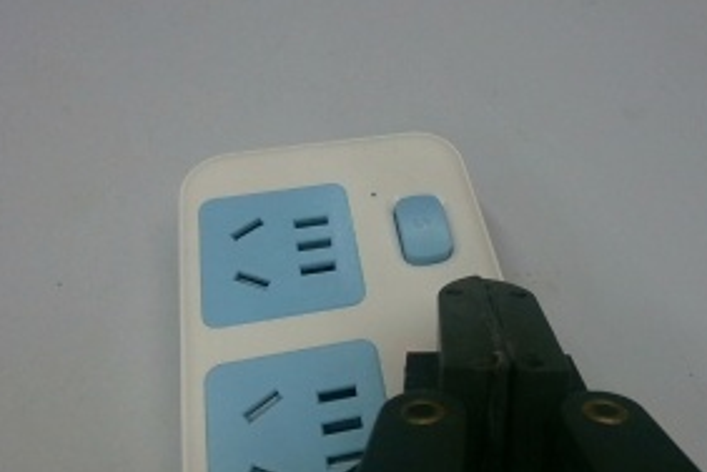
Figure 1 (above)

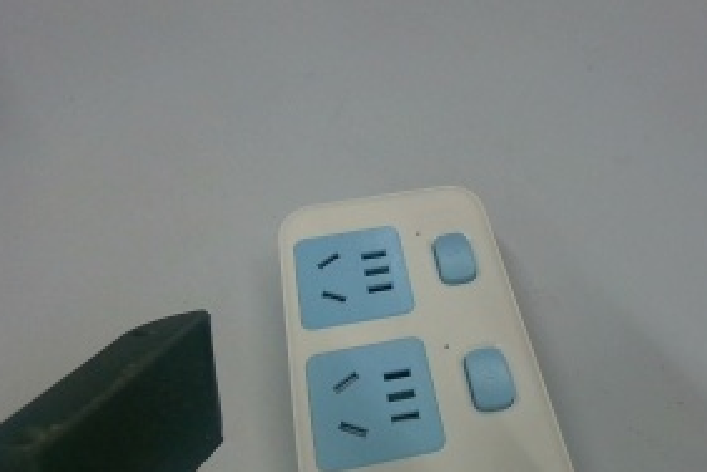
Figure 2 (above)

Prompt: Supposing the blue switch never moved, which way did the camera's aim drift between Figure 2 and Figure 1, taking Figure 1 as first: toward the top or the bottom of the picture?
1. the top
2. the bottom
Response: 1

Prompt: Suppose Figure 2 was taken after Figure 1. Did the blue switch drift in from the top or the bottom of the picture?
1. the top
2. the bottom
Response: 1

